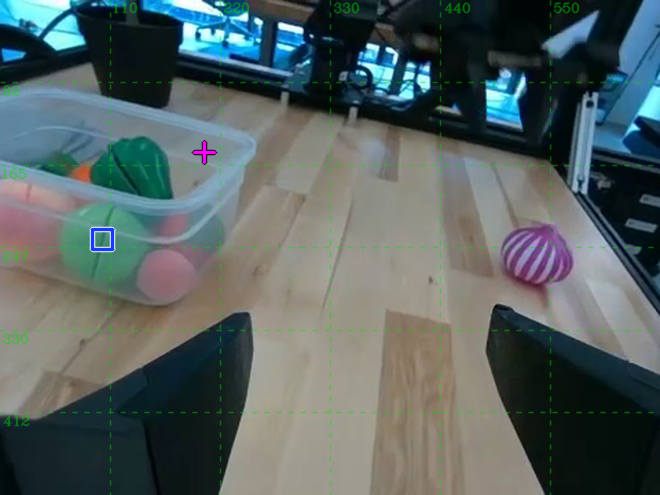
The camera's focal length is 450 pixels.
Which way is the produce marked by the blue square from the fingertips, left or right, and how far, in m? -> Left 0.132 m
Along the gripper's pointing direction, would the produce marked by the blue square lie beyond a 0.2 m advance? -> No
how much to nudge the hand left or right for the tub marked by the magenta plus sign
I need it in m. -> Left 0.098 m
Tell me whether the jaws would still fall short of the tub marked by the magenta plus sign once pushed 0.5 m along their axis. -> No
